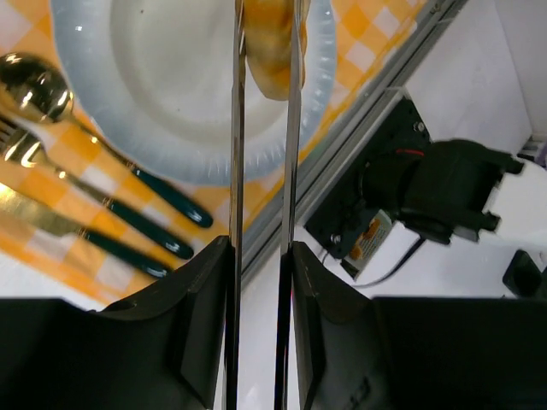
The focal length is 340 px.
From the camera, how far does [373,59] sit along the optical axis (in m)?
0.335

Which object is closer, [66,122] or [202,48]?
[66,122]

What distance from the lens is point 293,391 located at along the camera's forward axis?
1.316ft

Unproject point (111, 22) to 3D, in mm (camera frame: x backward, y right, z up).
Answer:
(-211, -103, 118)

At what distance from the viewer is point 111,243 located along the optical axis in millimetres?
263

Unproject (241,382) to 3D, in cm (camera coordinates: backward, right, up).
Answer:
(-36.1, -3.5, -18.9)

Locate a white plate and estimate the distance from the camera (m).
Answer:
(155, 94), 0.247 m

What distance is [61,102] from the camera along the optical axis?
22.2 centimetres

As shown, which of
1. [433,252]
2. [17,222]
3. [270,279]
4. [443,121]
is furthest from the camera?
[433,252]

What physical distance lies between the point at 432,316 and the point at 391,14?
0.387m

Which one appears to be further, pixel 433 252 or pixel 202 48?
pixel 433 252

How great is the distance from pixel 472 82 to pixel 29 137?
49.7 cm

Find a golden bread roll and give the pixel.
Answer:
(267, 50)

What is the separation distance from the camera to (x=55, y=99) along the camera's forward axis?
0.218 meters

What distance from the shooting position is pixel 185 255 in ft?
0.963

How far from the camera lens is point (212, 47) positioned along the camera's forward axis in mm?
264

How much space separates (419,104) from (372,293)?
24.5cm

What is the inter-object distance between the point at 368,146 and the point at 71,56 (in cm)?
29.4

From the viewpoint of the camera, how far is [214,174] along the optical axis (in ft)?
0.843
